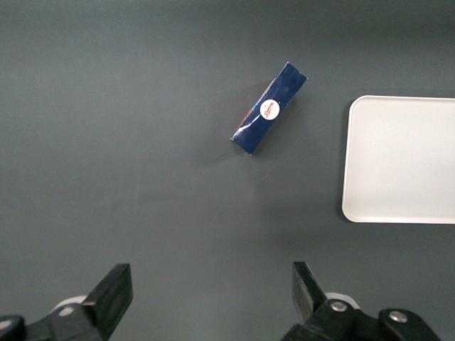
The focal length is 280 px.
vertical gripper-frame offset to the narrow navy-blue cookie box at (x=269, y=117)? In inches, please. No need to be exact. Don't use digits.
Up four inches.
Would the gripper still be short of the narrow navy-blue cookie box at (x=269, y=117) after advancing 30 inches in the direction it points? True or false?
False.
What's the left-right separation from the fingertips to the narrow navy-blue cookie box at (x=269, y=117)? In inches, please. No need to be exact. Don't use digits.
Right three inches.
